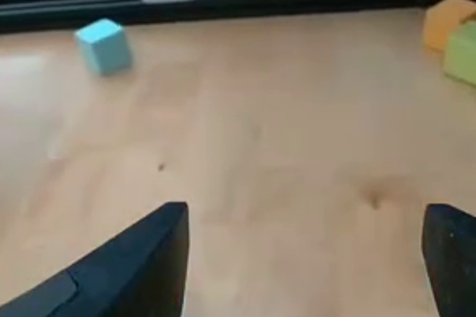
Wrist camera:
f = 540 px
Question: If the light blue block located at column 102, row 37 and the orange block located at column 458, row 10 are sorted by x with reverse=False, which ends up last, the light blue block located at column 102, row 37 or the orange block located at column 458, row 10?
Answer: The orange block

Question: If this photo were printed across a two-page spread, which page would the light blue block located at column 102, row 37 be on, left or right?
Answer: Left

